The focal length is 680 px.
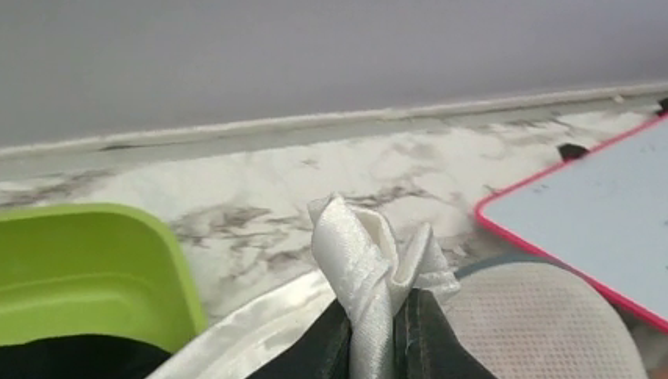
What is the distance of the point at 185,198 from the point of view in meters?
0.609

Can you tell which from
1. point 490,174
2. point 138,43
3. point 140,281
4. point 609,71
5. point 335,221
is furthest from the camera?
point 609,71

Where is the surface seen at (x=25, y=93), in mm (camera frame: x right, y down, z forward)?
(-252, -79, 595)

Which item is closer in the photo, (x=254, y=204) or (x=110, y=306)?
(x=110, y=306)

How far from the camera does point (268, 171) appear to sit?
0.635 meters

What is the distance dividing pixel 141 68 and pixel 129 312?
0.680 feet

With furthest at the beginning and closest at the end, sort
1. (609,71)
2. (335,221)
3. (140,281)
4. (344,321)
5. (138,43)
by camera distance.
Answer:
(609,71), (138,43), (140,281), (335,221), (344,321)

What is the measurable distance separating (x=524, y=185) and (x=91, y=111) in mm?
390

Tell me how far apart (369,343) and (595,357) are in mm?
317

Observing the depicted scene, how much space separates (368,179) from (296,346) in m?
0.533

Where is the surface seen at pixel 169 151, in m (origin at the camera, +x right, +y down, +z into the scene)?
(-0.148, -0.034, 0.644)

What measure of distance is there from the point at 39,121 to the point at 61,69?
0.203 ft

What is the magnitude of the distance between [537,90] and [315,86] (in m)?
0.253

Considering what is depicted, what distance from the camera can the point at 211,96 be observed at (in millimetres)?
643

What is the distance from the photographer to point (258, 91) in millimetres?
650

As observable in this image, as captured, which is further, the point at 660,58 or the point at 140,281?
the point at 660,58

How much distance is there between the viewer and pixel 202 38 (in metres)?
0.590

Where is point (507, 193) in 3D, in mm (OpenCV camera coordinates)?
(157, 4, 598)

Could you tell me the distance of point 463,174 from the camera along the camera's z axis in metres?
0.649

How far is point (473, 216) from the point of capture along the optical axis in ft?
2.017

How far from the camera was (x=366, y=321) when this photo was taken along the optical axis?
126 mm

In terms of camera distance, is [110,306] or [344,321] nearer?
[344,321]

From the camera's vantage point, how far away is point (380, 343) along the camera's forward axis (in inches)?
4.78
